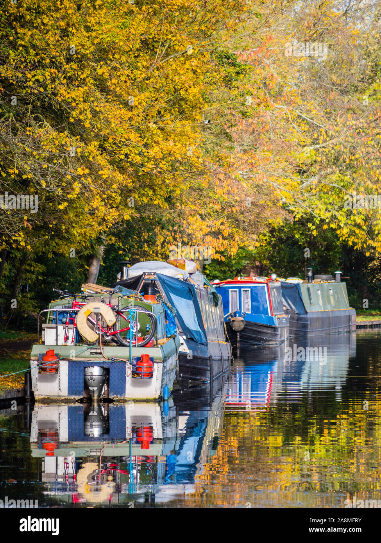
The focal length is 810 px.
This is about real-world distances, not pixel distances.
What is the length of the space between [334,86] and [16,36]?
991 inches

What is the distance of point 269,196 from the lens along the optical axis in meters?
32.8

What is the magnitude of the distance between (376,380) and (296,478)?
1166cm

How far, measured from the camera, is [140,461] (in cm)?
988

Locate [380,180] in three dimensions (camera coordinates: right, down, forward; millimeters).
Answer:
(8505, -4095, 36250)

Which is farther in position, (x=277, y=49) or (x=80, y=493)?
(x=277, y=49)

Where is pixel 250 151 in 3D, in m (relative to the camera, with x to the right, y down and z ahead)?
(2.25, -4.49, 30.17)

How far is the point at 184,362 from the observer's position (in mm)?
18438

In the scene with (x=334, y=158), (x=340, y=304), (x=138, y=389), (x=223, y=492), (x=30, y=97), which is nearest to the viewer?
(x=223, y=492)

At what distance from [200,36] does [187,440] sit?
577 inches

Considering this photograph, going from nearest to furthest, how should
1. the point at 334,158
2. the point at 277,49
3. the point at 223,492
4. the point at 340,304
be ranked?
the point at 223,492 → the point at 277,49 → the point at 334,158 → the point at 340,304

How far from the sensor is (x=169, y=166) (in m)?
20.4

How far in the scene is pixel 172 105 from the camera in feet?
73.6

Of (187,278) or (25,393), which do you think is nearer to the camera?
(25,393)

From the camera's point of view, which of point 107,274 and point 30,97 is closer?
point 30,97

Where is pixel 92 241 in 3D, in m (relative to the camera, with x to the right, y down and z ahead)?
(-3.11, -0.95, 25.62)

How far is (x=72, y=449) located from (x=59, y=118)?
10.0 m

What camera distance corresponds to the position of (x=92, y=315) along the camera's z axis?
1558 cm

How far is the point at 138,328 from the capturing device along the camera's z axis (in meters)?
16.4

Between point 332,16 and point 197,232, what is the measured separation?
666 inches

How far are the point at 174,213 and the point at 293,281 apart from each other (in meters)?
13.2

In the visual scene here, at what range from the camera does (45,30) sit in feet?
57.5

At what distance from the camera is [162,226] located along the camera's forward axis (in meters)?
28.1
